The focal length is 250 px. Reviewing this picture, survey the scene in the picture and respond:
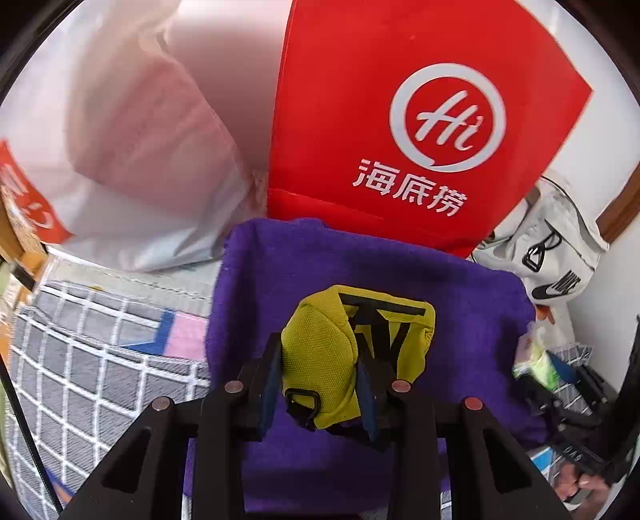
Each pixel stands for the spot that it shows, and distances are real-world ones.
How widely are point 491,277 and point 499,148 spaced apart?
0.16m

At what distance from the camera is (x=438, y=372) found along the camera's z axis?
19.4 centimetres

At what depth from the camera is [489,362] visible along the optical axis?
20.8 centimetres

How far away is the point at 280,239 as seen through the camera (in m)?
0.19

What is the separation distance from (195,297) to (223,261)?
0.145ft

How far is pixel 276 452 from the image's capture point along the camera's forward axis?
0.14m

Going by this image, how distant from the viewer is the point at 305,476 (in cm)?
13.0

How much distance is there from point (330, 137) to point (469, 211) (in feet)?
0.44

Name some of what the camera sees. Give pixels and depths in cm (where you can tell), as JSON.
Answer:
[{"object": "red paper bag", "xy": [400, 120], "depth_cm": 12.6}, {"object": "yellow mesh pouch", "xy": [320, 352]}, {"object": "purple towel", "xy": [312, 272], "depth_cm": 20.4}, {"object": "grey checked bedsheet", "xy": [80, 380]}]

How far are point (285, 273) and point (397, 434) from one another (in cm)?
15.5

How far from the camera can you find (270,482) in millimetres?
121

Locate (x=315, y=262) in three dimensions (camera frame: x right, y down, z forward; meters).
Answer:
(0.000, -0.013, 0.204)

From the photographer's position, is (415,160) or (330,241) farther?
(330,241)

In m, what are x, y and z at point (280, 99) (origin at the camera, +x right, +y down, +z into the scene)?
(-0.023, -0.113, 0.125)

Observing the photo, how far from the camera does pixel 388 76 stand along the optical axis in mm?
102

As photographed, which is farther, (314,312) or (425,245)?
(425,245)

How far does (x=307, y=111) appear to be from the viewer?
0.428ft

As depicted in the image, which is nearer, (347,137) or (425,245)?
(347,137)
